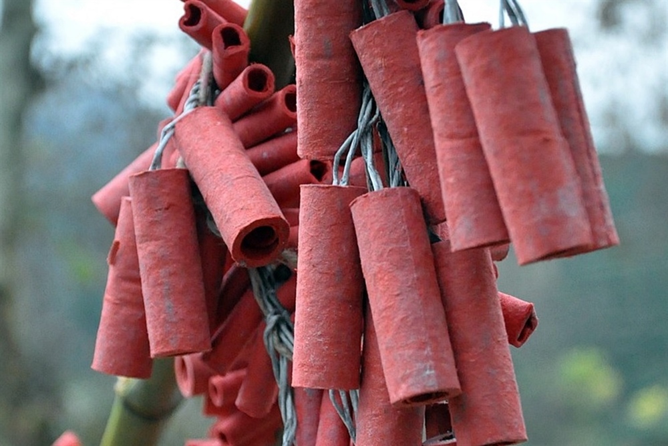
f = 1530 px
Can you see whether the surface at (333, 147) or the cylindrical paper tube @ (523, 144) is farther from the camera?
The surface at (333, 147)
What is the depth value of the surface at (406, 110)?
0.397 metres
How much distance separates the camera from the surface at (182, 305)?
0.479 metres
What depth would a depth sensor at the camera report for the surface at (302, 32)?
0.427 metres
